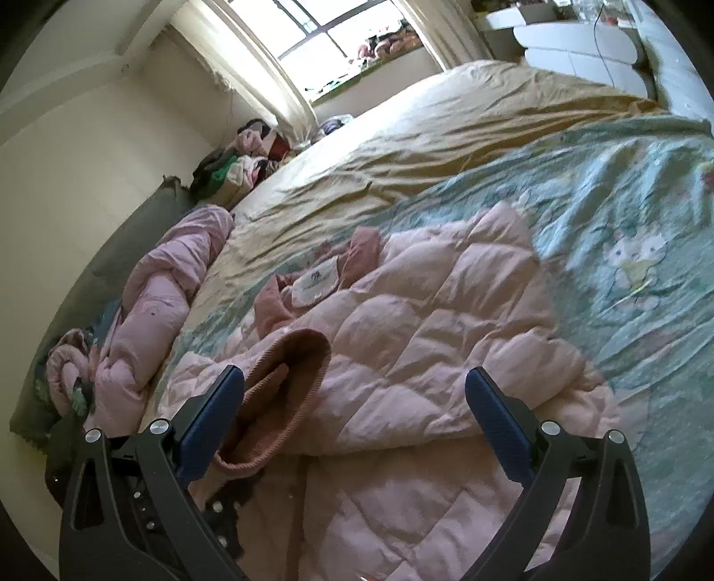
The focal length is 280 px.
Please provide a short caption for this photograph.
A pale pink quilted garment lies on a bed before a two-fingered gripper.

What's the depth of the pink quilted jacket at 446,321 in this frame, in millimetres?
I'd estimate 207 mm.

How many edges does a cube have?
A cube has twelve edges.

Tell me how far into the scene point 243,103 sits, measured from the camera. Give it in millimetres.
Around 2037 mm.

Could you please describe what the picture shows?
The picture shows a tilted view of a bedroom in which a pale pink quilted garment is spread on a bed with blue patterned and tan coverings, with piled clothing and a curtained window behind it and two dark gripper fingers in the foreground.

How distant is point 478,289 from the pink quilted jacket at 446,321, in millimetres?
roughly 36 mm

